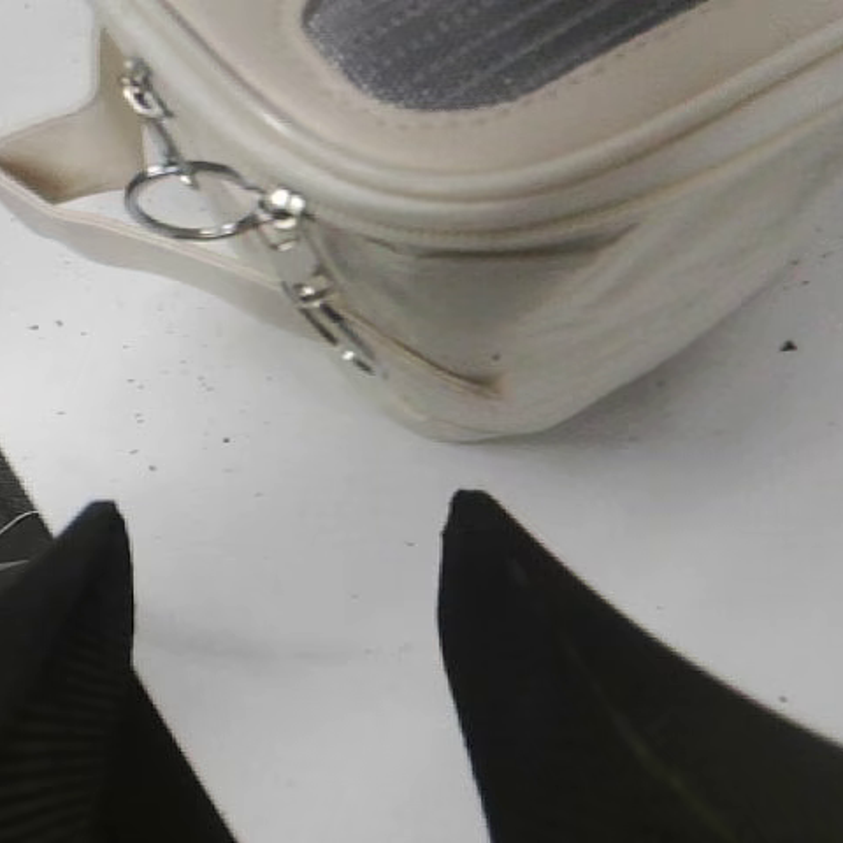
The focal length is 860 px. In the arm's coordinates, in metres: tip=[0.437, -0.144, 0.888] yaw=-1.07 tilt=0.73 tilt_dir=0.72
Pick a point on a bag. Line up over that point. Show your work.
Bag: at (515, 197)
Spot straight below the gripper: (362, 602)
Offset right in the image ≈ 0.034 m
Offset up in the image ≈ 0.048 m
Image right, in the arm's axes = (cos(yaw), sin(yaw)) = (cos(-1.07), sin(-1.07)) = (0.480, -0.877)
Image up, in the arm's axes = (-sin(yaw), cos(yaw)) = (0.877, 0.480)
Move = offset right × image right + offset up × image up = 0.034 × (0.480, -0.877) + 0.048 × (0.877, 0.480) = (0.058, -0.007) m
Goal = tip + move = (0.437, -0.144) + (0.058, -0.007) = (0.495, -0.151) m
Length of the move = √(0.058² + (-0.007)²) = 0.058 m
Lined up before the move (within 0.02 m)? 0.058 ≥ 0.02, so no
